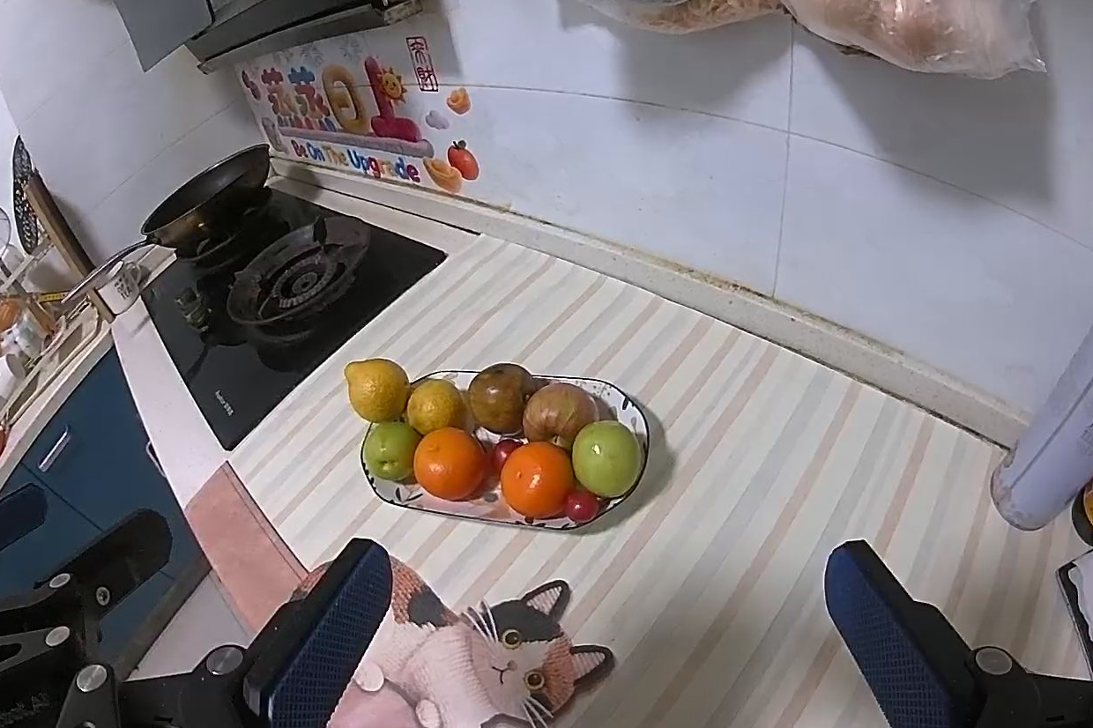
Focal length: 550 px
How far is the grey can at <1023, 482> from me, looking through this camera? Roughly is fine.
364 millimetres
Width across the small orange fruit at <450, 462>, please. Roughly is fine.
64 millimetres
Looking at this photo, what's the depth of the small orange fruit at <450, 462>? Roughly is fine.
447 millimetres
Give the depth of the fruit plate at <617, 406> relative to the camera. Roughly is fine.
506 millimetres
How far would I have to move to get from the fruit plate at <617, 406> to the grey can at <1023, 482> in a straight line? Roughly is fine.
383 millimetres
